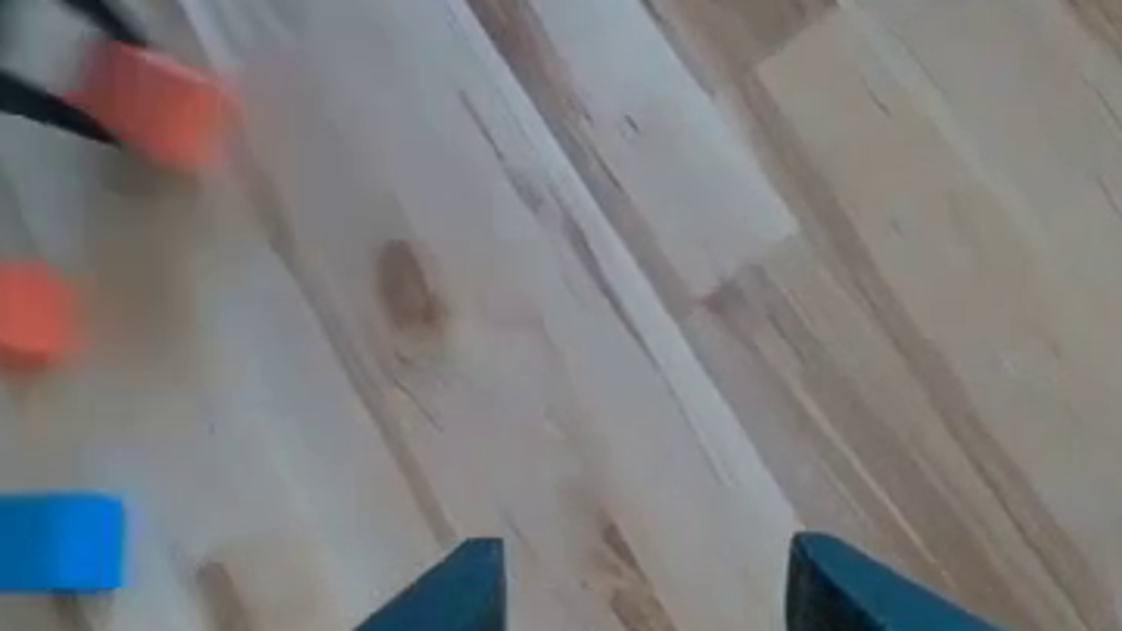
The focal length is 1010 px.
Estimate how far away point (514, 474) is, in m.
0.297
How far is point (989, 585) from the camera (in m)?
0.250
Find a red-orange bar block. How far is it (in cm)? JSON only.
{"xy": [1, 327], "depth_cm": 33.9}
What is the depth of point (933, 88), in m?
0.274
